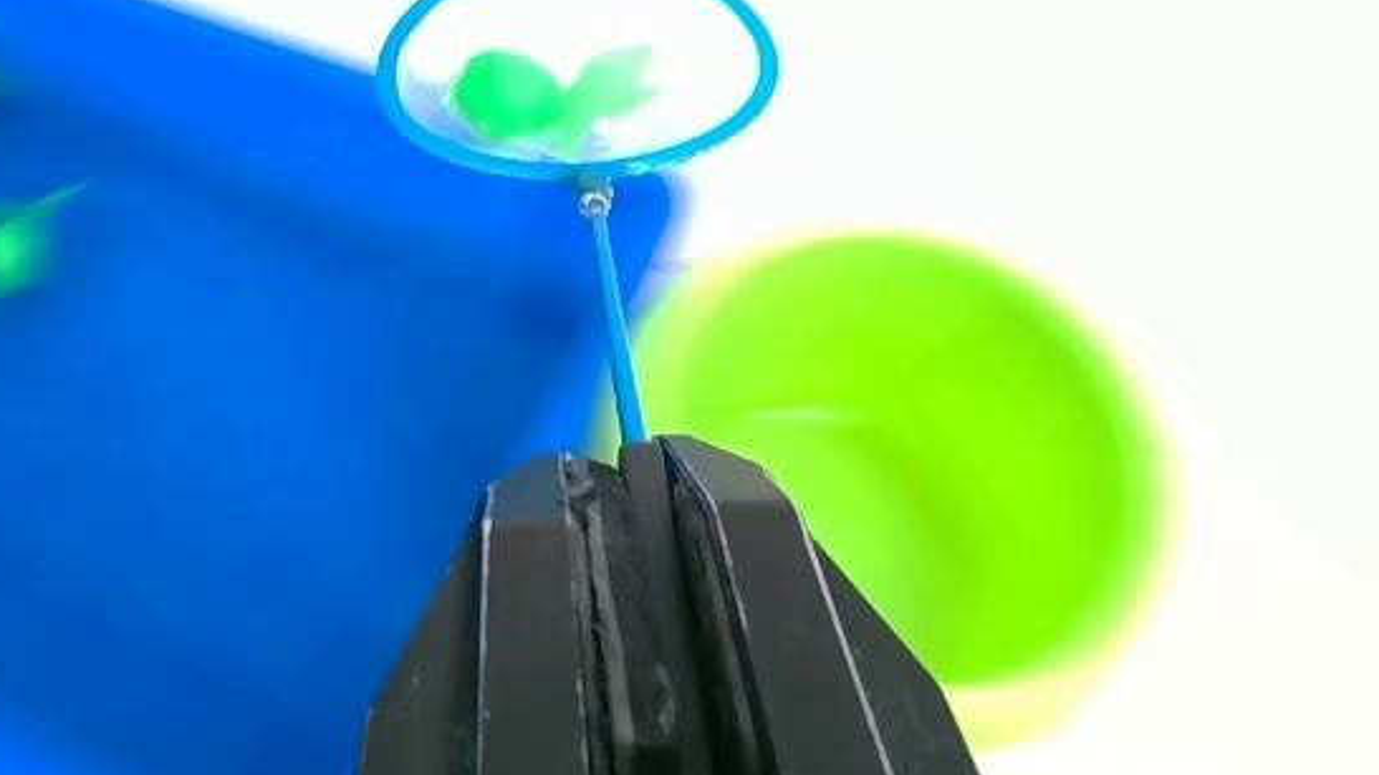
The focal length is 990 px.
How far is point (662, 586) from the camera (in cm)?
7.2
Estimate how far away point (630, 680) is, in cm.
6.4
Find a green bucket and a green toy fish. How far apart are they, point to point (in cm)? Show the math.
Green bucket: pixel (877, 407), depth ≈ 25.1 cm
Green toy fish: pixel (506, 97), depth ≈ 19.5 cm
Gap across the image ≈ 10.9 cm
Depth gap = 25.1 - 19.5 = 5.6 cm
Straight-line distance = √(gap across the image² + depth gap²) = √(10.9² + 5.6²) = 12.3 cm
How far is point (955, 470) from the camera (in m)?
0.242
